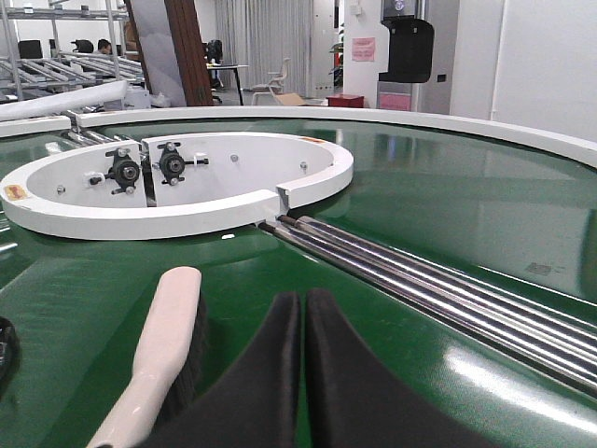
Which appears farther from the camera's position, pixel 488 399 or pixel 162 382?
pixel 488 399

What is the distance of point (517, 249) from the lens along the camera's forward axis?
1.950ft

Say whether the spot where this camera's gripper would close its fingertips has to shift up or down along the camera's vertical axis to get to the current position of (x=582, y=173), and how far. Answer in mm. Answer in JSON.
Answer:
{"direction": "up", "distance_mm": 101}

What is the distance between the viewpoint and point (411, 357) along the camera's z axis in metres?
0.390

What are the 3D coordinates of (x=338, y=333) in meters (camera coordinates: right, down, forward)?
(0.008, 0.026, 0.095)

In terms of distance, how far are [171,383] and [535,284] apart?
405 millimetres

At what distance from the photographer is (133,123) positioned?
1559 millimetres

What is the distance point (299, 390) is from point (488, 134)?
4.157ft

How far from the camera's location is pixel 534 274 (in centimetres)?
53.0

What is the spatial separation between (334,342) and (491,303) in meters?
0.431

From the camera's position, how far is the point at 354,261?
0.565 metres

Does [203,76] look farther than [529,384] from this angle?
Yes

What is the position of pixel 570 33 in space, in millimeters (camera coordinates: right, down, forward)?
(1629, -1066, 2809)

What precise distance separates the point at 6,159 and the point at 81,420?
96.4 centimetres

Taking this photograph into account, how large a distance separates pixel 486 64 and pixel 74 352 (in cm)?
340.4

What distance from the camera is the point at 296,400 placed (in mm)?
148

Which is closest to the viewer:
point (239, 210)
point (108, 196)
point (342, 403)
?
point (342, 403)

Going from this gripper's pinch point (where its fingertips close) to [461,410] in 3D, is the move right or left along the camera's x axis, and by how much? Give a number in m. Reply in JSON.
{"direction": "right", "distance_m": 0.115}

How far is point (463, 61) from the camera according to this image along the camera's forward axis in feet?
11.014

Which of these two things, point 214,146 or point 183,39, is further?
point 183,39

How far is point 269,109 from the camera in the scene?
1671 mm

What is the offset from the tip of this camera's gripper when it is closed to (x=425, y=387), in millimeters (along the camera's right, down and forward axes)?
(96, 107, 235)

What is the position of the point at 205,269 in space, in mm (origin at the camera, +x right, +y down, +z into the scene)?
(-113, 72, 550)

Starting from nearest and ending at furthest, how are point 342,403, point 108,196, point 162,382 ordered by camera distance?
1. point 342,403
2. point 162,382
3. point 108,196

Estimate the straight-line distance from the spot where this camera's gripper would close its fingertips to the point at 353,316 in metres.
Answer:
0.341

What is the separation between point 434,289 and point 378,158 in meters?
0.612

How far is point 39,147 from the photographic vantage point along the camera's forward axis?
1215 millimetres
